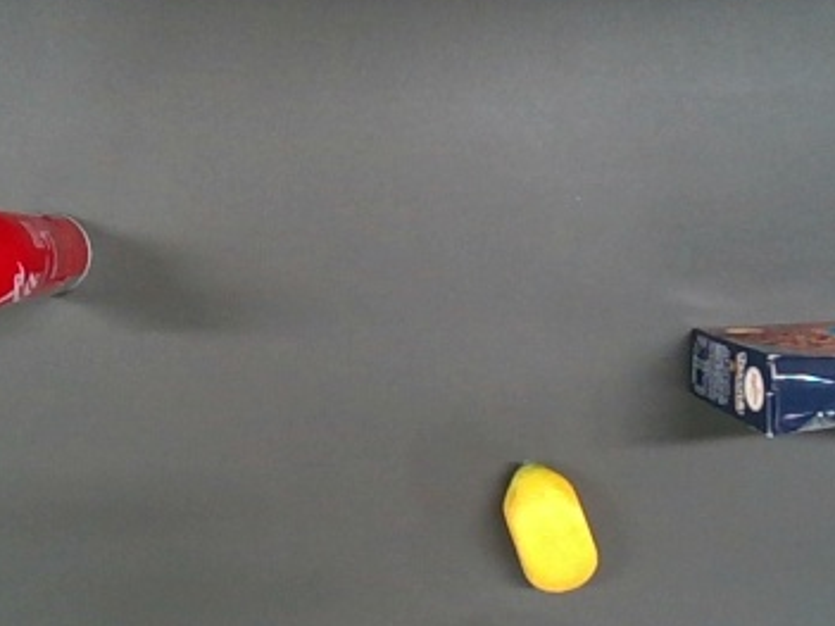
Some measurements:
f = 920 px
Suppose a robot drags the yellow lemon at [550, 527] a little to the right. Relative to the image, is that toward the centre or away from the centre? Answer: away from the centre
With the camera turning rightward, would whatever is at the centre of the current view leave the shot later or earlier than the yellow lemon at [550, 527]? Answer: earlier
